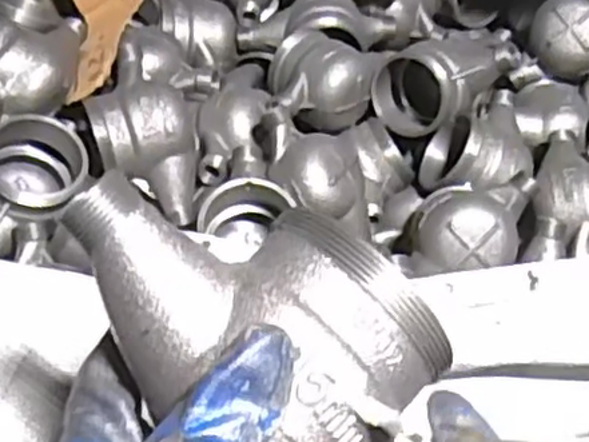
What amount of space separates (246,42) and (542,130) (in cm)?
30.2

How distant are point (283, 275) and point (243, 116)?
0.499 metres

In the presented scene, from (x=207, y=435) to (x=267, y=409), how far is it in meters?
0.017

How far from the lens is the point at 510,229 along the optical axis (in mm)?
675

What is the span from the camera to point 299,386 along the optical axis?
0.248 metres

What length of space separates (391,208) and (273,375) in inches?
22.78

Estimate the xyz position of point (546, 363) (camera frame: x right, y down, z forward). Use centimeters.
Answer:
(11.9, 6.8, 40.2)

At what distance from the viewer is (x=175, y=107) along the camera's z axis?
702 millimetres

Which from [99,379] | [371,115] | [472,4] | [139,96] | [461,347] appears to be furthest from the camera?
[472,4]

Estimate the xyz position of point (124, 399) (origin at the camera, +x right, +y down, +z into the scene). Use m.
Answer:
(-0.054, 0.057, 0.276)

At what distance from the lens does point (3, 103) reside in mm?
685

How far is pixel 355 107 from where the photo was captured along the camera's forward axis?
80.3 centimetres

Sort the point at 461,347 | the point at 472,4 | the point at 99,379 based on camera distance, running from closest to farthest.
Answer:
the point at 99,379 < the point at 461,347 < the point at 472,4

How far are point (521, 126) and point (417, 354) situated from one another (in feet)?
1.929

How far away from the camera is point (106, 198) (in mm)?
261

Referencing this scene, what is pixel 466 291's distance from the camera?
1.394ft

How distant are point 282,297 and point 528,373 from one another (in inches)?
7.95

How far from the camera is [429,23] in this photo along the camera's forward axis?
2.927ft

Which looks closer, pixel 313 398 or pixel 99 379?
pixel 313 398

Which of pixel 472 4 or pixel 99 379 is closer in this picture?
pixel 99 379

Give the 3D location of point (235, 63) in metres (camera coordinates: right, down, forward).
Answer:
(-0.060, -0.161, 0.879)

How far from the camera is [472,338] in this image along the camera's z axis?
1.314 feet
